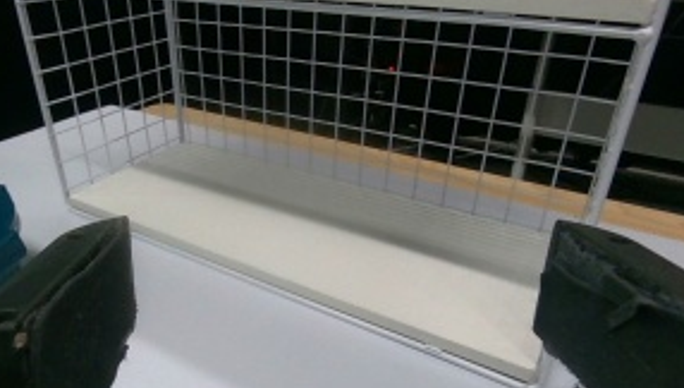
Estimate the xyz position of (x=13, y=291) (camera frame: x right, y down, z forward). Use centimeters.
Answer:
(-4.6, 1.3, 6.7)

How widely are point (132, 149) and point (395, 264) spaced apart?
348mm

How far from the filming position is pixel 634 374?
75mm

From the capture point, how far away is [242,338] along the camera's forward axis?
1.030 ft

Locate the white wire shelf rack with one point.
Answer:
(352,118)

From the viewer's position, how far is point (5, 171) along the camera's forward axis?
50.9 centimetres

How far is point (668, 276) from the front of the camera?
3.02 inches

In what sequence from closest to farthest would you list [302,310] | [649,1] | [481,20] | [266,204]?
[649,1]
[481,20]
[302,310]
[266,204]

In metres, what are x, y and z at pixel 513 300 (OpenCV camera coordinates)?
(0.108, 0.069, 0.343)

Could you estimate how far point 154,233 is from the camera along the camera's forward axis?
39.9cm

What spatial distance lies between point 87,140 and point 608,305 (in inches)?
24.35

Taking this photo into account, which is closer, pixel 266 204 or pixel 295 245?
pixel 295 245

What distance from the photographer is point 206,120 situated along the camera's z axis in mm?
627

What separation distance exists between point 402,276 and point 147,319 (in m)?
0.173

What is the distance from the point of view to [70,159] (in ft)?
1.745

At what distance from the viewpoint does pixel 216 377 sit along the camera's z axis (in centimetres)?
28.5

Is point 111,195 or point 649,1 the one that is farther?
point 111,195

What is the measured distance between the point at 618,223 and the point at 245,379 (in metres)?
0.366
